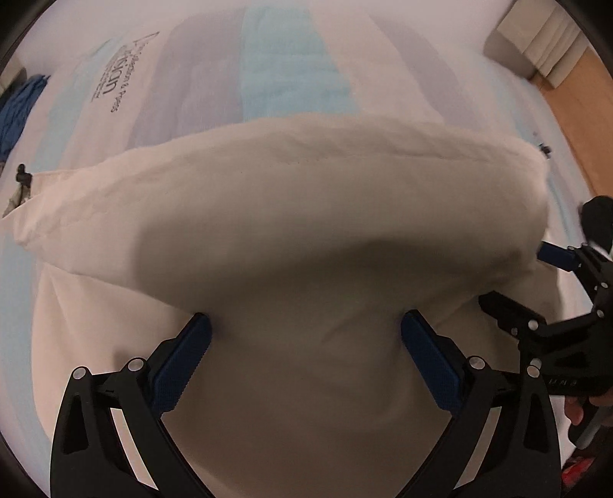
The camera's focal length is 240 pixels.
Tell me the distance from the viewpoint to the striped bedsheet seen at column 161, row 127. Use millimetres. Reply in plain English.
Measured from the camera, the striped bedsheet seen at column 161, row 127 is 198 millimeters away.
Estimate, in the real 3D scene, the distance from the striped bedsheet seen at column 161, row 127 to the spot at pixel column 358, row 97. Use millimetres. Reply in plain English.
The estimated distance from the spot at pixel column 358, row 97 to the striped bedsheet seen at column 161, row 127 is 231 millimeters.
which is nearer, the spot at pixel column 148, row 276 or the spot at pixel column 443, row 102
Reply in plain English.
Out of the spot at pixel column 148, row 276 and the spot at pixel column 443, row 102, closest to the camera is the spot at pixel column 148, row 276.
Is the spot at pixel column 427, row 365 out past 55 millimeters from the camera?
yes
